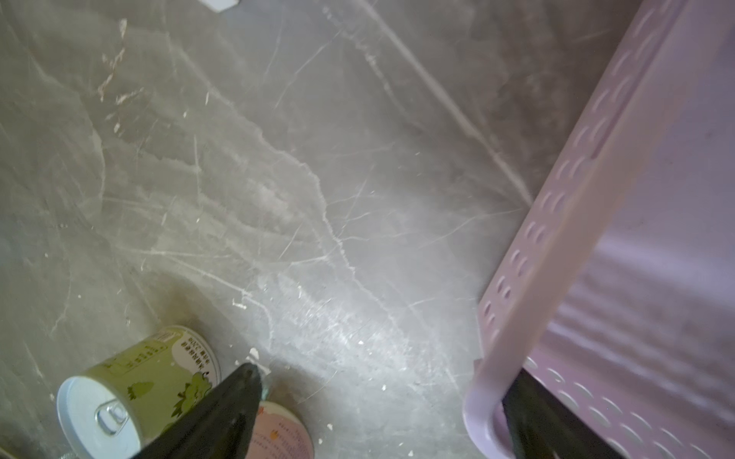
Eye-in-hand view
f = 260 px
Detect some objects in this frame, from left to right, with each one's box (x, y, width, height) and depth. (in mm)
- green can: [57, 326, 163, 133]; 174 mm
- pink round container: [246, 401, 68, 58]; 194 mm

